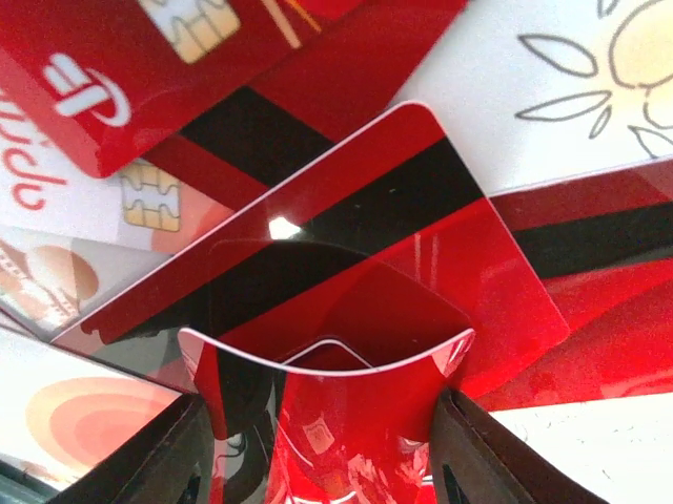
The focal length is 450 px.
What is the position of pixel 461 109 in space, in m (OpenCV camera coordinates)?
(0.015, -0.018, 0.057)

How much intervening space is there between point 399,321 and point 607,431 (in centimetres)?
5.7

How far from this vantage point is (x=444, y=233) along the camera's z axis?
67 millimetres

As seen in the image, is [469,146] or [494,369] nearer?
[469,146]

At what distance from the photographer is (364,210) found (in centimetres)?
6.5

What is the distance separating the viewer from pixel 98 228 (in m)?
0.070

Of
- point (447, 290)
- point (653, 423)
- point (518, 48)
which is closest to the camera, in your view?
point (518, 48)

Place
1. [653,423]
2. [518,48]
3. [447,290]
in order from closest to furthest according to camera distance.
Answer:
1. [518,48]
2. [447,290]
3. [653,423]

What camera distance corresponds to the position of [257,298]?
76 millimetres

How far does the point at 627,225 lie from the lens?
0.218 feet

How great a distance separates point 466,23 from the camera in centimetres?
5.1

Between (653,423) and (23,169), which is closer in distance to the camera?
(23,169)

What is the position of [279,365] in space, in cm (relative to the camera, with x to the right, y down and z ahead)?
(-1.1, 2.1, 8.2)

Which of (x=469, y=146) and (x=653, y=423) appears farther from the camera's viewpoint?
(x=653, y=423)

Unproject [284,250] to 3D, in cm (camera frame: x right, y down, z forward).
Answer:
(-0.8, 0.0, 7.0)

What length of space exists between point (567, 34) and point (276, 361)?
67 millimetres

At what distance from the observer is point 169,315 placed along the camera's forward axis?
80 mm

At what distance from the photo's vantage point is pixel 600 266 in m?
0.071

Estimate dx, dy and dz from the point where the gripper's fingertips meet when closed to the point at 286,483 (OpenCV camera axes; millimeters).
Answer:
(-9, 18, 6)

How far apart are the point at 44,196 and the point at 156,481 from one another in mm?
46

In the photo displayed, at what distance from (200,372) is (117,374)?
0.021 metres

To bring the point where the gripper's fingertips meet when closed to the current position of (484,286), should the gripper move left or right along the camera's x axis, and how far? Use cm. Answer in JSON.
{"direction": "right", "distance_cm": 2.6}

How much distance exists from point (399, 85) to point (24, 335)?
0.275ft

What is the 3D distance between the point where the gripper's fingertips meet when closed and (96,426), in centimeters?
5.4

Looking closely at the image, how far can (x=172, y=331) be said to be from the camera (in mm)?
82

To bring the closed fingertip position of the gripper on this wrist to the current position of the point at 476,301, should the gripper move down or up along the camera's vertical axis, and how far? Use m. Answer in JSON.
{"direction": "up", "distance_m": 0.027}

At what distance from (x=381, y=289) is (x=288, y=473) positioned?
53mm
